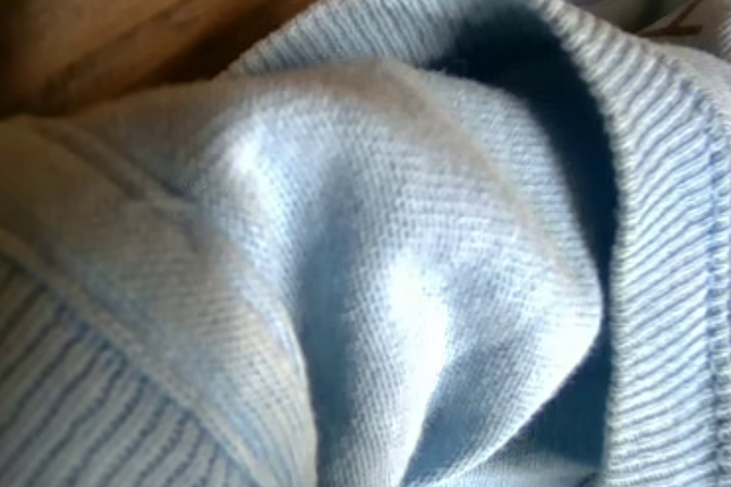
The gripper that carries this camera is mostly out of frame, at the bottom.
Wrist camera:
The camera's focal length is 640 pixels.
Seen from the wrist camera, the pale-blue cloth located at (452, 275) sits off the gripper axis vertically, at 1.3 inches up.
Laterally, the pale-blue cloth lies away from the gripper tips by 0.8 inches to the right.
